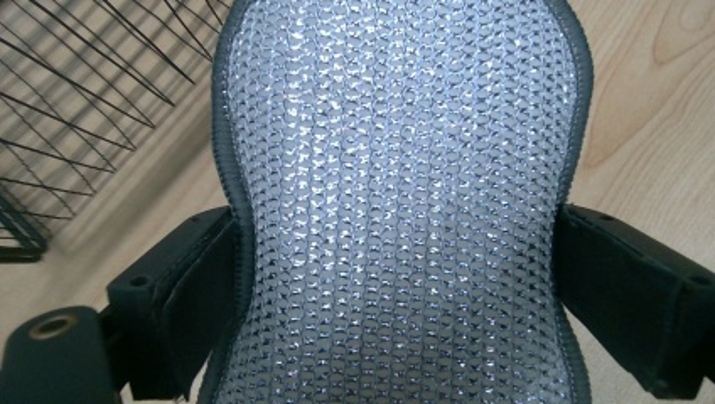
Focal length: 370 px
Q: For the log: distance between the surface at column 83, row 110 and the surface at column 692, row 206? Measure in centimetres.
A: 27.5 cm.
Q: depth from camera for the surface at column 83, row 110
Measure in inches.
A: 6.8 in.
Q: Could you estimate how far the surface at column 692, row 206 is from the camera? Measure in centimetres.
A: 15.1 cm.
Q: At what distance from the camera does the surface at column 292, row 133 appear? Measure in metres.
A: 0.081 m.
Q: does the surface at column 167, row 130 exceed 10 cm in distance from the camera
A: Yes.
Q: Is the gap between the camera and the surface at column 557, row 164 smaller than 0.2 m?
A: Yes.
